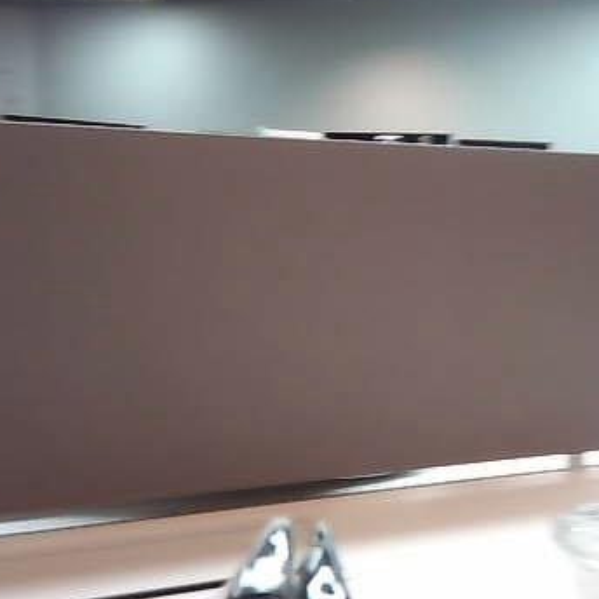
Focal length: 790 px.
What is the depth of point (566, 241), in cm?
84.3
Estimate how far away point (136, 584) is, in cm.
60.7
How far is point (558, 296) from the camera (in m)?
0.85
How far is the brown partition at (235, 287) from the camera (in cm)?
72.5
